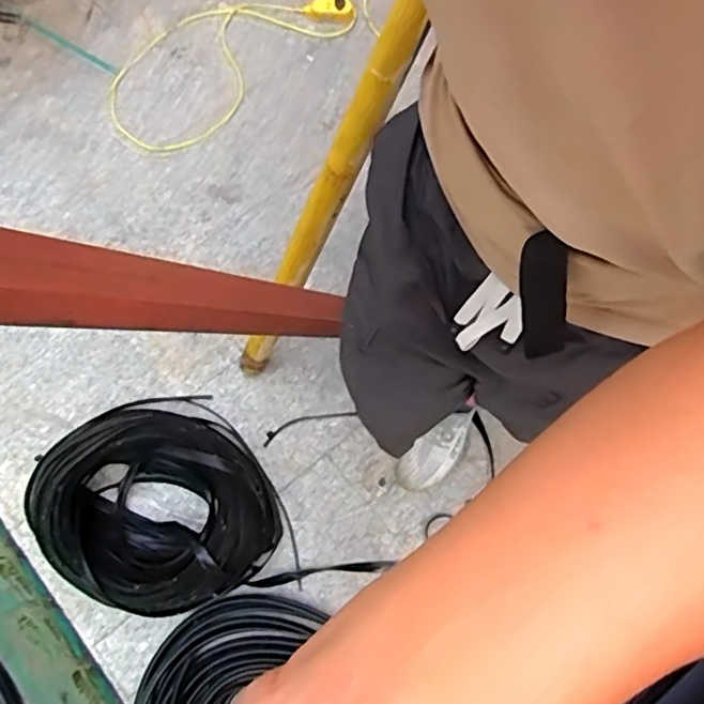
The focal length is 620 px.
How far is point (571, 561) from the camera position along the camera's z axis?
18.9 centimetres

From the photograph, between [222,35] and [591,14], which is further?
[222,35]

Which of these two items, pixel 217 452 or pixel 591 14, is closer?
pixel 591 14

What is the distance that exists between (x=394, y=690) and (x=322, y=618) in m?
1.150

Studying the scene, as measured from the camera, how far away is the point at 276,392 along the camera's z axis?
1.376 metres

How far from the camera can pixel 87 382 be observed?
1.392 m

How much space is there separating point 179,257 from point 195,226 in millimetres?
87

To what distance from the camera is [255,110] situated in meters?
1.606

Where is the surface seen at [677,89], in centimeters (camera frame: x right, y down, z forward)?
(11.7, -9.5, 22.5)

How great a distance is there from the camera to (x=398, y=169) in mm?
585

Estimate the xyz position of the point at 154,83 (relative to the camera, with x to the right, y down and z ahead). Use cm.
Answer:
(-51.2, -69.5, 161.9)

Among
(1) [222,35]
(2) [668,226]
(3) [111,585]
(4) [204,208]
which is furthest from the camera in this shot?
(1) [222,35]

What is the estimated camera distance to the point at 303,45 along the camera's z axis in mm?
1663

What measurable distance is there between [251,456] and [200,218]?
60.0 centimetres

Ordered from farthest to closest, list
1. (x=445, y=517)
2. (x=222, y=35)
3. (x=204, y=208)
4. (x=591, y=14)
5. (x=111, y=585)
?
(x=222, y=35) > (x=204, y=208) > (x=445, y=517) > (x=111, y=585) > (x=591, y=14)

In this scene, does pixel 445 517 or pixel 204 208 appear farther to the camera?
pixel 204 208

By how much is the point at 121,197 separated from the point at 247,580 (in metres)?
0.946

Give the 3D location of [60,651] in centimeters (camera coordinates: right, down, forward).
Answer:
(-12.3, 12.6, 26.3)

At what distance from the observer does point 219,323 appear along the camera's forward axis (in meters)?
0.723

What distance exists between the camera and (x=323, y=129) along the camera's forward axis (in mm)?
1591

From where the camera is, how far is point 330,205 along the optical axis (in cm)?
101.7

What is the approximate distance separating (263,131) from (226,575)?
1.064m

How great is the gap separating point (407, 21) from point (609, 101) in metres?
0.631
